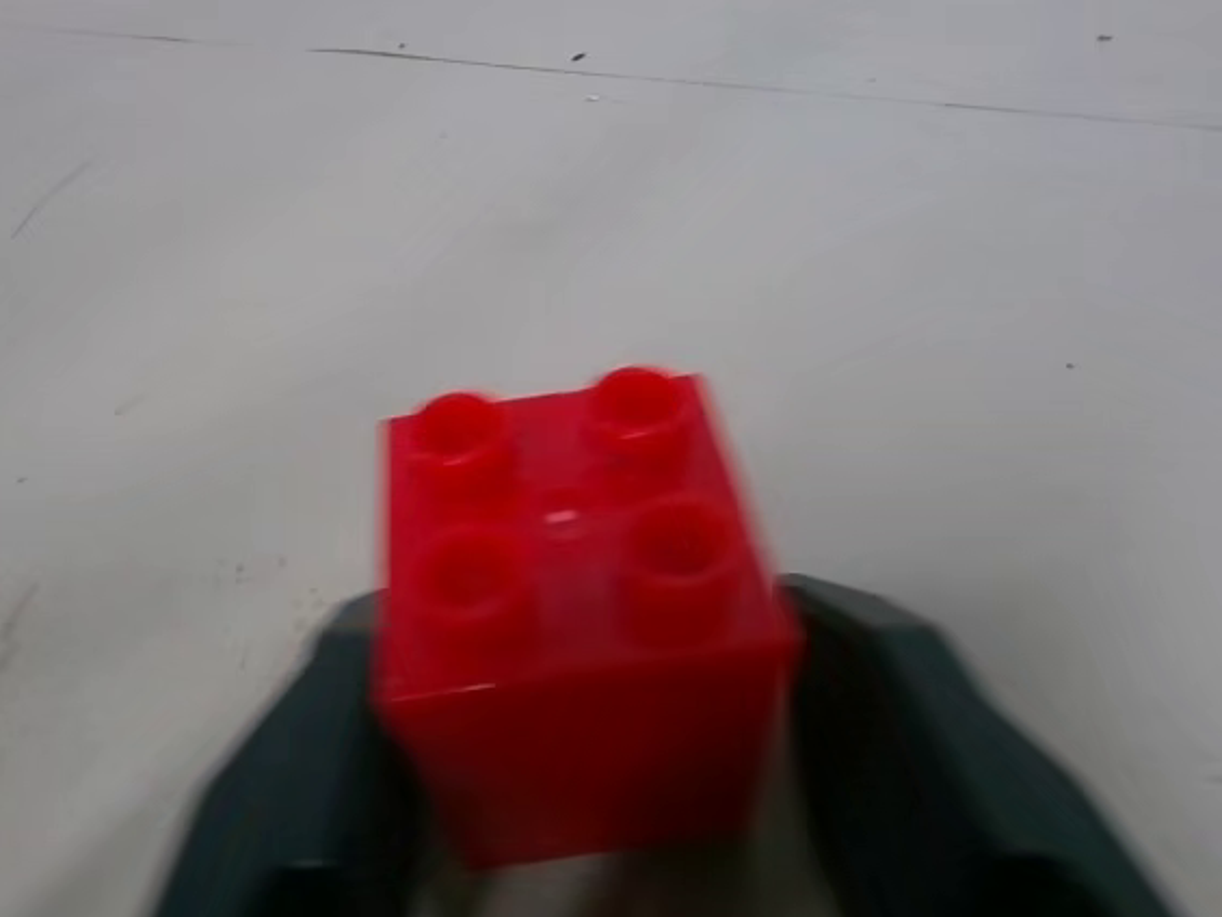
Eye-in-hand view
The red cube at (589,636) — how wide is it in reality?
The width of the red cube at (589,636) is 1.3 in.
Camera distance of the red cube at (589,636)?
The z-distance from the camera to the red cube at (589,636) is 2.7 in.
